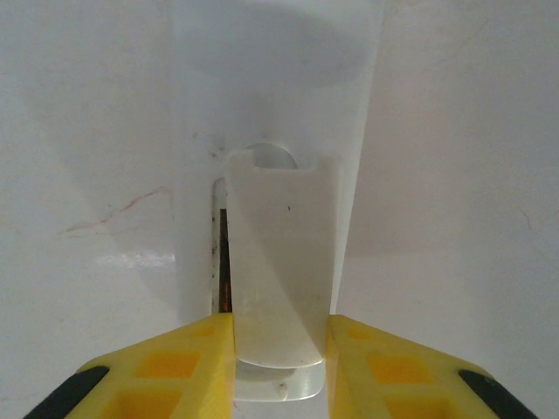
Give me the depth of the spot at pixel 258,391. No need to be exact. about 10 centimeters
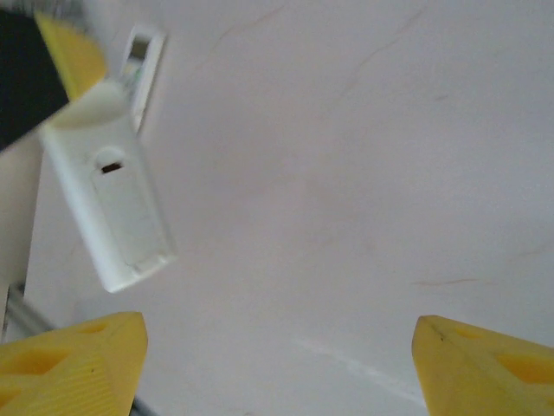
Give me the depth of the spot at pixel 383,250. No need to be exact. about 23 centimeters
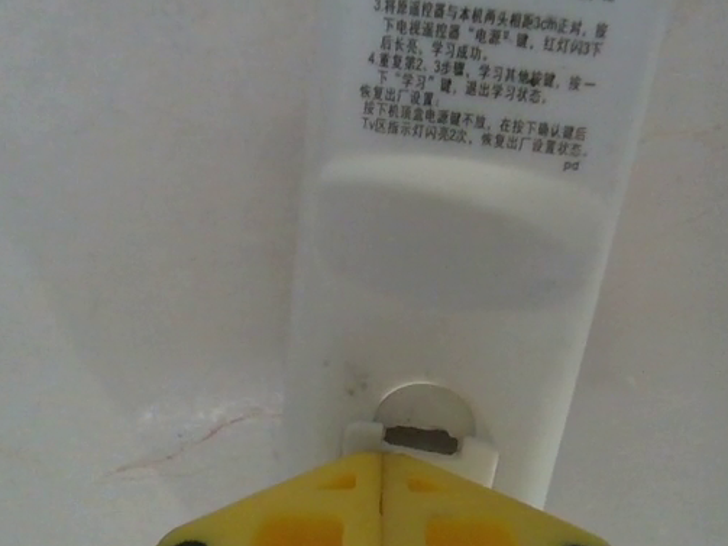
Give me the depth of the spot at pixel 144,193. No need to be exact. about 10 centimeters
